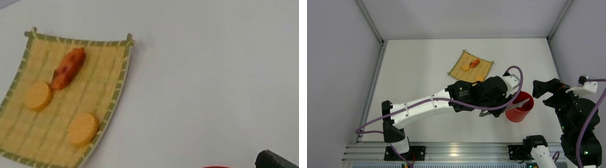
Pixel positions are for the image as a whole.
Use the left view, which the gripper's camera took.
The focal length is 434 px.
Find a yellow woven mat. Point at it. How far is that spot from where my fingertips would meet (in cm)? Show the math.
Where the fingertips would meet: pixel (121, 155), depth ≈ 14.9 cm
Yellow woven mat: pixel (107, 87), depth ≈ 61.8 cm
Forward = object depth - fingertip depth = 61.8 - 14.9 = 46.9 cm
Right of the fingertips ≈ -3.1 cm
Down from the fingertips ≈ -3.2 cm
Total distance = √(forward² + right² + down²) = √(46.9² + (-3.1)² + (-3.2)²) = 47.1 cm
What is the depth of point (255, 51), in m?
0.549
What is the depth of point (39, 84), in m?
0.672
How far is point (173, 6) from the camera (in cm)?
64.7
